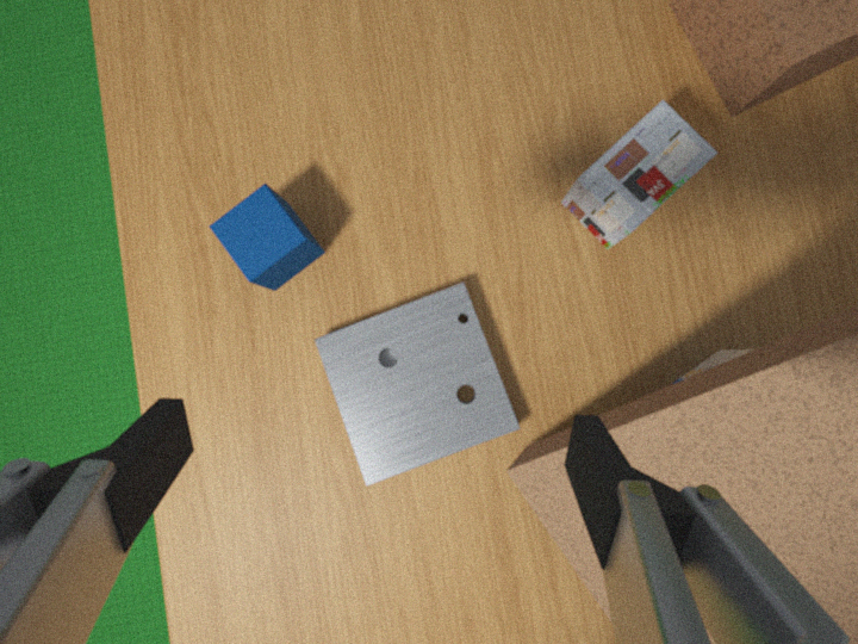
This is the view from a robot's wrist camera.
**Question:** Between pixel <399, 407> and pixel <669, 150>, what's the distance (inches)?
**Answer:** 9.1 inches

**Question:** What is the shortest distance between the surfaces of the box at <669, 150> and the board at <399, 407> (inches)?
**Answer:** 3.5 inches

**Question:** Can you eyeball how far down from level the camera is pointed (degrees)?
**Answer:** 85 degrees

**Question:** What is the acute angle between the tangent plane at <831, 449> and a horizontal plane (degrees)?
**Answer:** 42 degrees

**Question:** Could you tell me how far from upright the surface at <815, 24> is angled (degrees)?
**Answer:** 90 degrees

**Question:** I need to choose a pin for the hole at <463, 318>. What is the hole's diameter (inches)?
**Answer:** 0.3 inches

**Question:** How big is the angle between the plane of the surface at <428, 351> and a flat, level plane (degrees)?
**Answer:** 0 degrees

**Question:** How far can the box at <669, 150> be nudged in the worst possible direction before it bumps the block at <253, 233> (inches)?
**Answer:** 6.7 inches

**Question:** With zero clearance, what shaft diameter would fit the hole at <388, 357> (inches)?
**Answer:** 0.5 inches

